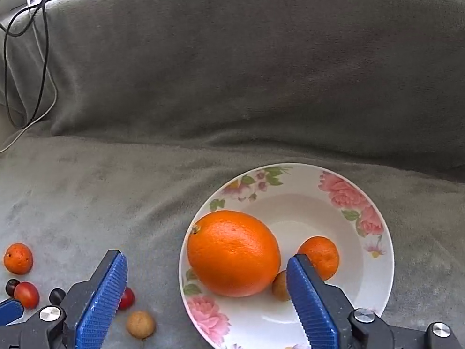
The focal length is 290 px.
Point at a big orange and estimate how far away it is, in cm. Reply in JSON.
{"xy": [232, 249], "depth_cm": 19.3}
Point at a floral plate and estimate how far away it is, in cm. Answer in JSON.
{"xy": [300, 201], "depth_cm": 25.4}
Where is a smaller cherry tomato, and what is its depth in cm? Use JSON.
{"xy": [26, 293], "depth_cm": 27.2}
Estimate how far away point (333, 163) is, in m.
0.276
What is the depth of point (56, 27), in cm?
24.7
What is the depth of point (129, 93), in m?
0.319
